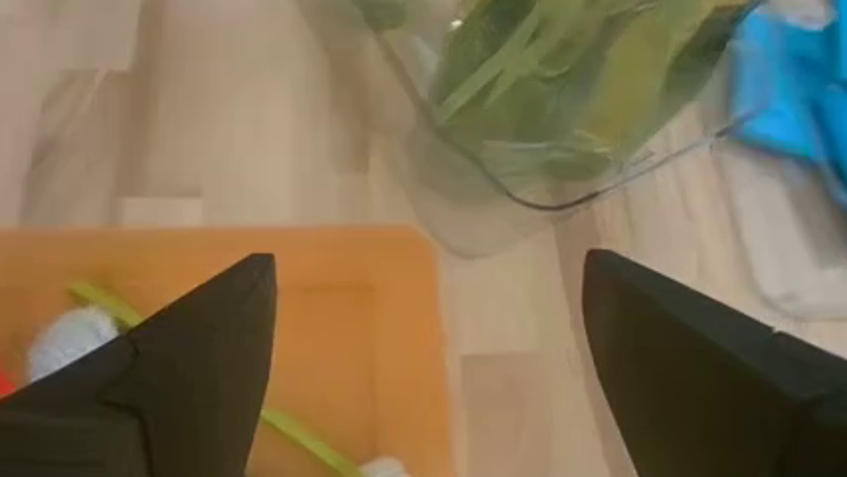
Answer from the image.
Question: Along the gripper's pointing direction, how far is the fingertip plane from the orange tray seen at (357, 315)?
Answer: ~7.7in.

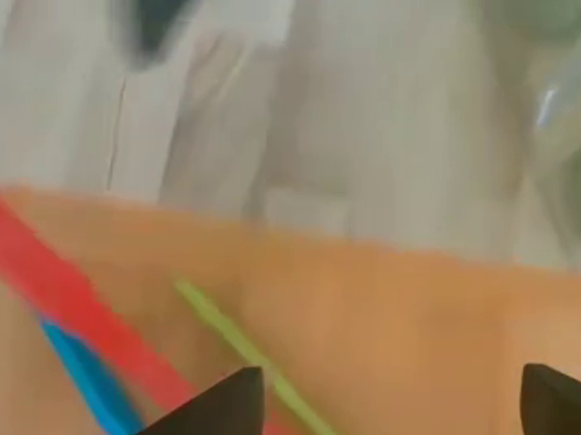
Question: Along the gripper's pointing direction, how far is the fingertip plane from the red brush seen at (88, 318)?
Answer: ~3.6in.

